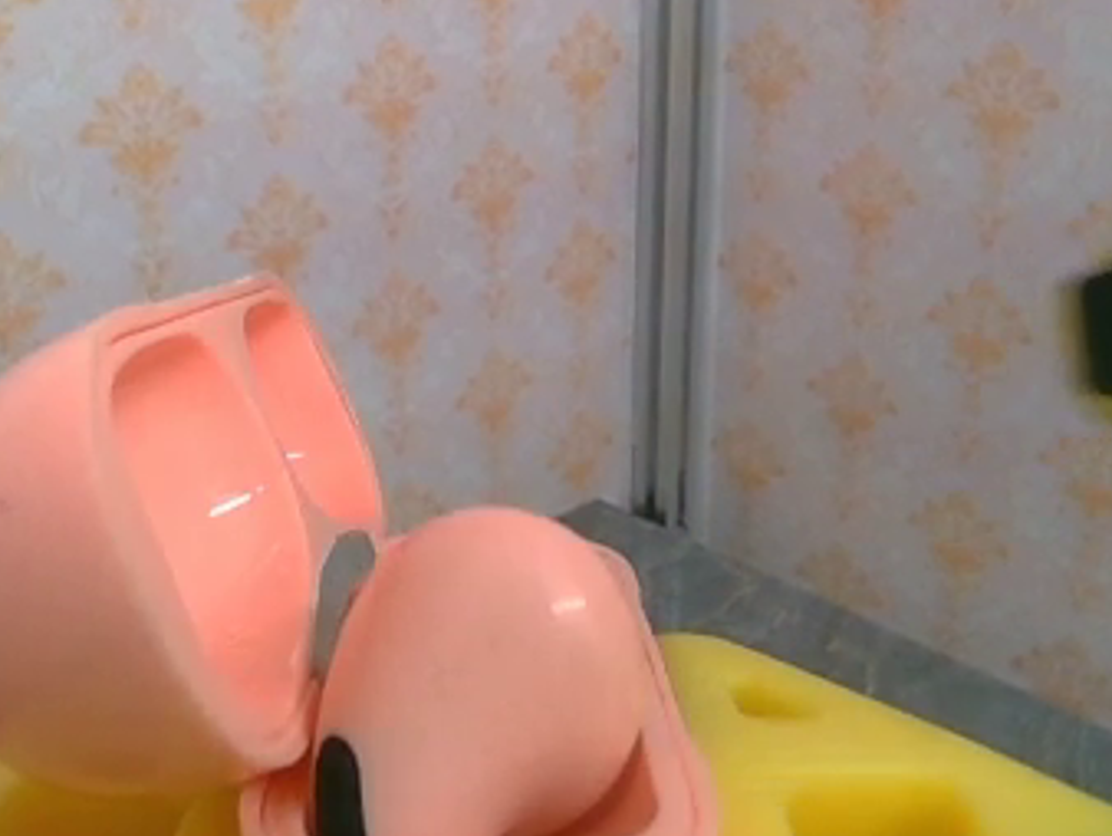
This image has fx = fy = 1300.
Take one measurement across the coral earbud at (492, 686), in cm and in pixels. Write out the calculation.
True size ≈ 1.6 cm
Edge pixels: (326, 679), (649, 693)
Apparent size = √((649 - 326)² + (693 - 679)²) = 323 px
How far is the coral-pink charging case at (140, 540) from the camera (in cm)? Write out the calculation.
True size ≈ 2.2 cm
Edge pixels: (89, 325), (200, 789)
Apparent size = √((200 - 89)² + (789 - 325)²) = 477 px
Distance from the camera = focal length · true size / apparent size = 1300 · 2.2 / 477 = 6.0 cm
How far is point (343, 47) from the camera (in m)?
0.644
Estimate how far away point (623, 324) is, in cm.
83.0
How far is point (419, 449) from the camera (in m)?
0.730
